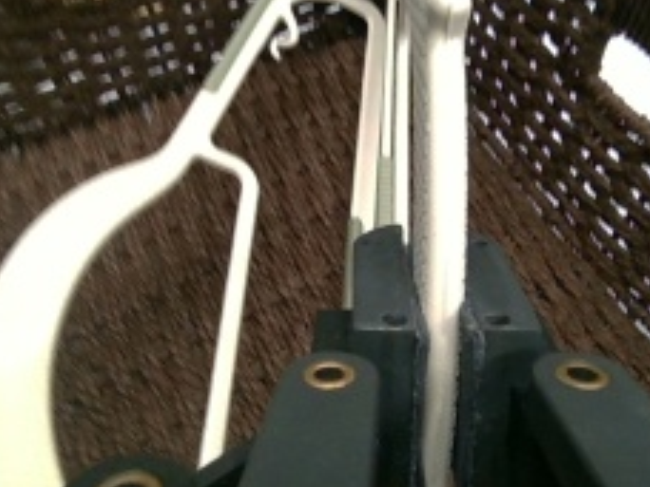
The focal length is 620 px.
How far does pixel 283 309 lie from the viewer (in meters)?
0.248

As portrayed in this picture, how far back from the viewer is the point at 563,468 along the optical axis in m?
0.061

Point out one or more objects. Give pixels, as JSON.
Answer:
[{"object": "white plastic clothes hanger", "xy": [437, 172]}]

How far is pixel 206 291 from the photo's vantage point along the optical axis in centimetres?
25.2

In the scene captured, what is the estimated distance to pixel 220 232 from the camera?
0.876ft

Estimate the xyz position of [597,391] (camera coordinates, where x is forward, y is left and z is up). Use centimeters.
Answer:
(6.7, -3.0, -1.7)

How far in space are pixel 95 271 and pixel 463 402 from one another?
0.209 meters

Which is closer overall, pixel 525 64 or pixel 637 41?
pixel 637 41

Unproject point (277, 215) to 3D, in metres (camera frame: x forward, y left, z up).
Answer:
(0.271, 0.020, 0.012)

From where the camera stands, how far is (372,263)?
97mm

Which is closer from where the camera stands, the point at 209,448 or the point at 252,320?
the point at 209,448

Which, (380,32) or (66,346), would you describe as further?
(380,32)

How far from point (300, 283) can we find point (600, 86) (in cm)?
13.6

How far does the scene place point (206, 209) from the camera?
273mm

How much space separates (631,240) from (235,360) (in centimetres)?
15.7

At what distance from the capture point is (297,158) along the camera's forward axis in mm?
288

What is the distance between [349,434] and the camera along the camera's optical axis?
6.1cm

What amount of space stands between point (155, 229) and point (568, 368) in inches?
8.75
